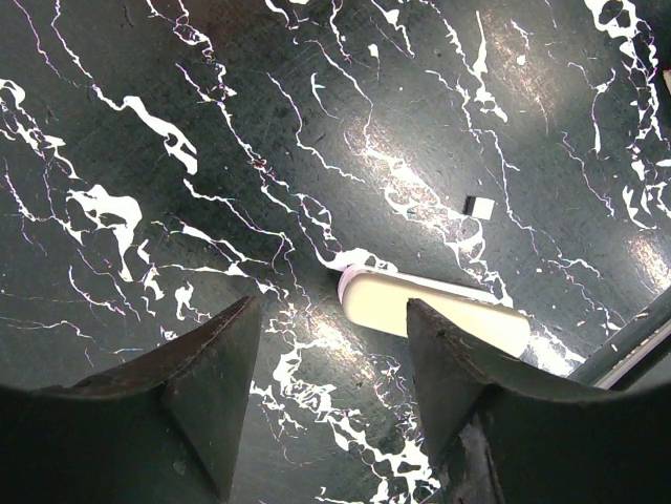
Prompt: The spot at pixel <469, 46> is how far from the spot at pixel <405, 129>?
A. 0.06 metres
B. 0.11 metres
C. 0.03 metres
D. 0.02 metres
Response: A

Prompt: Checking: how far is the spot at pixel <340, 381> from my camera right now?
A. 0.68 metres
B. 0.27 metres
C. 0.43 metres
D. 0.17 metres
Response: B

Prompt: Say the depth of the spot at pixel <634, 24>.
A. 0.12 metres
B. 0.52 metres
C. 0.25 metres
Response: C

Prompt: Do you think the spot at pixel <387, 375> or the spot at pixel <469, 46> is closer to the camera?
A. the spot at pixel <387, 375>
B. the spot at pixel <469, 46>
Response: B

Prompt: Work out how far the spot at pixel <287, 65> is from the camera's viewpoint.
A. 0.23 metres
B. 0.48 metres
Response: A

